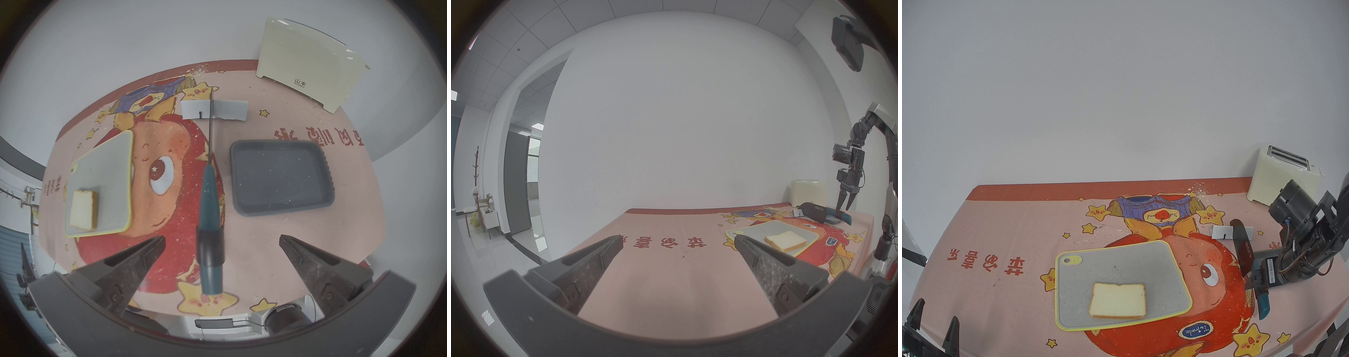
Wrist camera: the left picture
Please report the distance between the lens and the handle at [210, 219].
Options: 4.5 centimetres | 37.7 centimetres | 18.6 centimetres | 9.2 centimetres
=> 9.2 centimetres
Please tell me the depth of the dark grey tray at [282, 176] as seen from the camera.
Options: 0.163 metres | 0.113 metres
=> 0.163 metres
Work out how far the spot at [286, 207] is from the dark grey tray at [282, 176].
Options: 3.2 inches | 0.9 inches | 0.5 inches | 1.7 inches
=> 1.7 inches
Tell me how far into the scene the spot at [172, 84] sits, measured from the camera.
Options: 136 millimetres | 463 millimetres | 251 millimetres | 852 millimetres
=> 251 millimetres
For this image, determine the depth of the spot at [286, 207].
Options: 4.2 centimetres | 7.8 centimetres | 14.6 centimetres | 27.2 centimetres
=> 14.6 centimetres
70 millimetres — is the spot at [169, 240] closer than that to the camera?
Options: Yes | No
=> No
